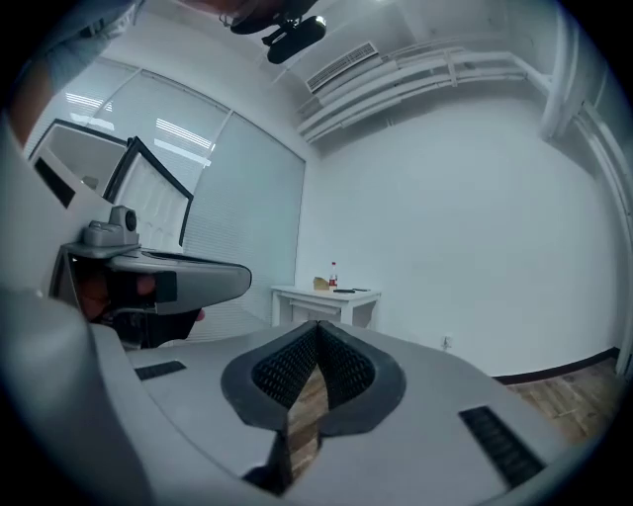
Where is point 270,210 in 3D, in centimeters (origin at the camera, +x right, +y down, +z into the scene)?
(-46.4, -37.0, 141.8)

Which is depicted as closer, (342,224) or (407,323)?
(407,323)

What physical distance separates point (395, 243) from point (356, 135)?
1552 mm

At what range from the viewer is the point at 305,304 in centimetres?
109.8

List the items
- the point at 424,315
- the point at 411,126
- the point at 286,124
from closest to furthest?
1. the point at 424,315
2. the point at 411,126
3. the point at 286,124

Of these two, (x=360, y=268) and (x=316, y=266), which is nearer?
(x=360, y=268)

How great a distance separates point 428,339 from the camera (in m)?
0.875

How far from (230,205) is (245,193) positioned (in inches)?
7.31

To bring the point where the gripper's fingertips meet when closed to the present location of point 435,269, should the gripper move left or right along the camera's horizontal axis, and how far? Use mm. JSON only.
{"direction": "right", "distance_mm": 904}

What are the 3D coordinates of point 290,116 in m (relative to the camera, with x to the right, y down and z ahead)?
(-0.380, -1.839, 1.680)

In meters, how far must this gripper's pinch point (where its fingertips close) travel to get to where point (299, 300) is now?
1.105

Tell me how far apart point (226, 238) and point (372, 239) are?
1270 mm

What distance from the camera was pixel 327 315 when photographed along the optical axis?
1520 millimetres

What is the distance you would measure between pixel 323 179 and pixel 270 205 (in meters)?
0.916

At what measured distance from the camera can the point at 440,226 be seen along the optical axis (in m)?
0.978

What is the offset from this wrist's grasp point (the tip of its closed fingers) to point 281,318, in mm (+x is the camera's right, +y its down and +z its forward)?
(-351, 658, 1276)

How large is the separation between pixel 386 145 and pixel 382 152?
4.04 inches

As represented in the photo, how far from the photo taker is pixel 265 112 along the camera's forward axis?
54.26 inches

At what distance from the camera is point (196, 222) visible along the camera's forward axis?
0.910 m

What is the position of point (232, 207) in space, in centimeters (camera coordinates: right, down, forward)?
(-70.6, -33.7, 113.2)

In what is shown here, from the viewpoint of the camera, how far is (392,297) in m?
1.139

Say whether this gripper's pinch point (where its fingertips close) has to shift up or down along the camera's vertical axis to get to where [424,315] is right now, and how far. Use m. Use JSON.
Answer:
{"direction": "down", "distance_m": 0.471}

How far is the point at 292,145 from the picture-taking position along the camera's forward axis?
1688mm

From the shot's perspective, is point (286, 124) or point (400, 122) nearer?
point (400, 122)

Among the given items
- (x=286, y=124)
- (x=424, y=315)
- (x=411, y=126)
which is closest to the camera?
(x=424, y=315)

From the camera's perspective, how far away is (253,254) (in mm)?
1253

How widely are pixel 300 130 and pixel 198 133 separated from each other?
4.328 ft
